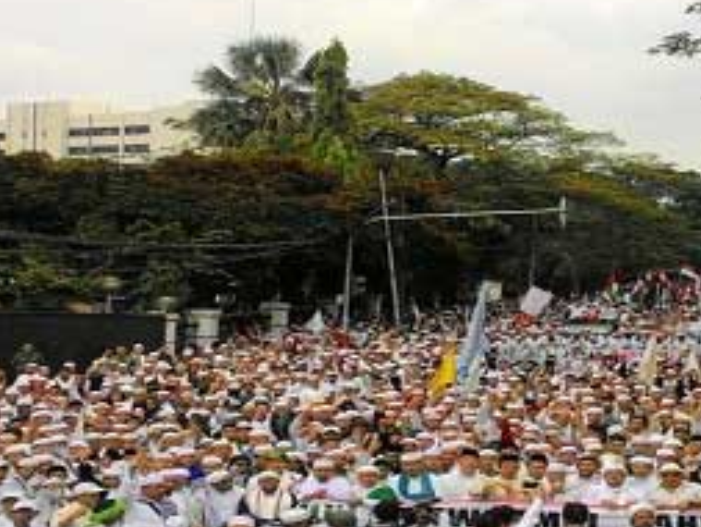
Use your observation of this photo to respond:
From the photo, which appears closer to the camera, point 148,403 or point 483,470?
point 483,470

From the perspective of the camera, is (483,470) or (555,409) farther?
(555,409)

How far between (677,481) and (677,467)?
0.17 metres

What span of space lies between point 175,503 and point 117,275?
2961 cm

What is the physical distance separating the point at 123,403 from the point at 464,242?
3804 centimetres

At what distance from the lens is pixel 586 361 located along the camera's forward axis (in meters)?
26.7

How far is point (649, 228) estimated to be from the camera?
74.8 m

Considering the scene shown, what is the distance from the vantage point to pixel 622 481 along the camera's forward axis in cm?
1185

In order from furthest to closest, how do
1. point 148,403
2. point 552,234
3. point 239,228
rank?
point 552,234, point 239,228, point 148,403

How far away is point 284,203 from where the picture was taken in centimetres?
4585

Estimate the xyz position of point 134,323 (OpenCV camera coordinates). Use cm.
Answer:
(-423, 117, 3297)

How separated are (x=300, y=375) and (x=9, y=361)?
1064 centimetres

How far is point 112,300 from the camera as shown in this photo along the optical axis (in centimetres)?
3878

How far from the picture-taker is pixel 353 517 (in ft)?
33.4

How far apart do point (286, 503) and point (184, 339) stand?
76.5 ft

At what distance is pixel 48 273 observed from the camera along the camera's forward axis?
37861mm

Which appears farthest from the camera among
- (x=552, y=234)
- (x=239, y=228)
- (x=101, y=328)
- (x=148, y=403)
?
(x=552, y=234)

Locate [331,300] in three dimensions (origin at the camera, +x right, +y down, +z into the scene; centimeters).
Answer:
(-57, 112, 4973)

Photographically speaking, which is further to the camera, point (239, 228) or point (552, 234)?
point (552, 234)

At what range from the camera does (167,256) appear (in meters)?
41.0

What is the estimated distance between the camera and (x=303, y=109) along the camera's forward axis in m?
65.1

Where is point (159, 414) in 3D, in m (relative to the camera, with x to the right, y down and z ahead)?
(-1.99, 1.58, 17.51)

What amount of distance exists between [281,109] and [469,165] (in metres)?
9.13
